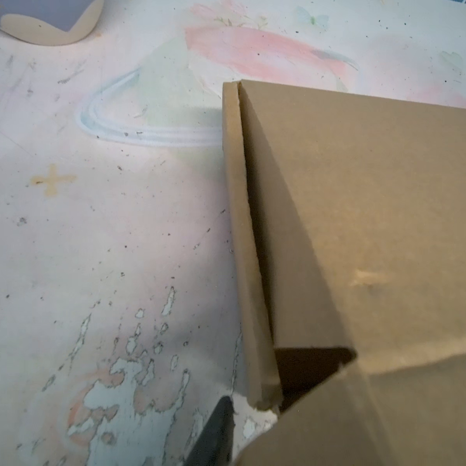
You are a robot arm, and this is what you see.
### How far must I translate sideways so my jaws align with the cardboard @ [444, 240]?
5.8 centimeters to the right, more or less.

### For the hand to aim right at the cardboard, up or down according to its camera?
Needs to go up.

### How much distance separates the camera from the cardboard?
Looks like 8.8 centimeters.

